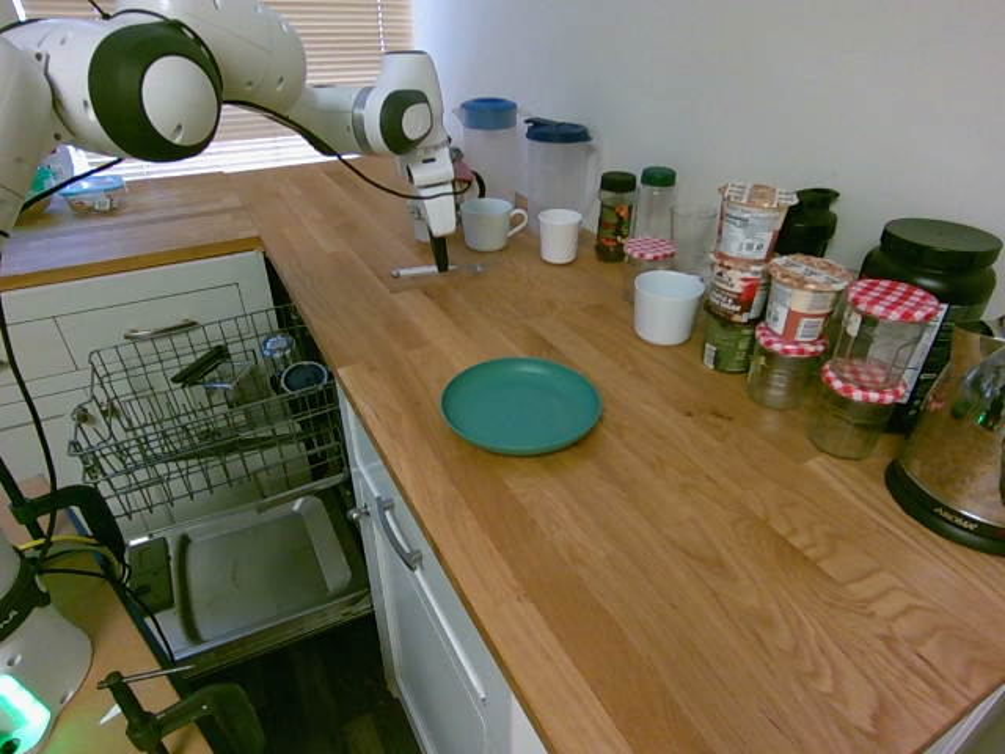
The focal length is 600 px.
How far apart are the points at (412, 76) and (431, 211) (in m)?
0.19
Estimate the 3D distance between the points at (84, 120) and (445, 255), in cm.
62.0
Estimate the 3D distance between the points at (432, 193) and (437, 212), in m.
0.03
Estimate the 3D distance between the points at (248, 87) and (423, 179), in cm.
31.9
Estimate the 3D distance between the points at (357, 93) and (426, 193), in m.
0.16
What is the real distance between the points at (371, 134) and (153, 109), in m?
0.39
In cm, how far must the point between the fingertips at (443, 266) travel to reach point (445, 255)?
3.1
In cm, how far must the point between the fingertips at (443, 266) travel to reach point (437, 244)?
5.5
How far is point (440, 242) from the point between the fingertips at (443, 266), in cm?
5.7
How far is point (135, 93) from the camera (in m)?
0.47
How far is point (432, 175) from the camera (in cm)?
90.6
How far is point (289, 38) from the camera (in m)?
0.63
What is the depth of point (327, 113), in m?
0.85
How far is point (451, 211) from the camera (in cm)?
93.1
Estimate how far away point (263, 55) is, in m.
0.61
